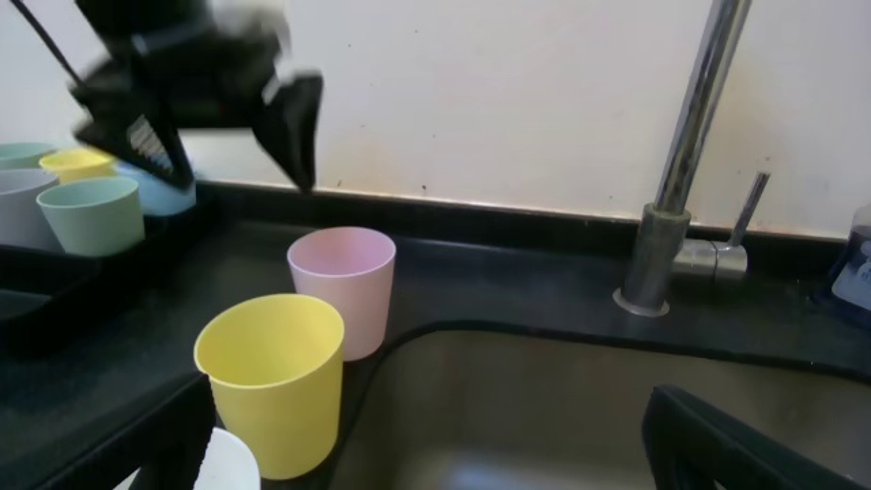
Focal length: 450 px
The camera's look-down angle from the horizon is 29 degrees.
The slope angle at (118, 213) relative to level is 82 degrees.
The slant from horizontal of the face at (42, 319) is 88 degrees.
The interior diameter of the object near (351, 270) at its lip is 0.067 m.
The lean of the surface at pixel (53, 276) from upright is 3 degrees.
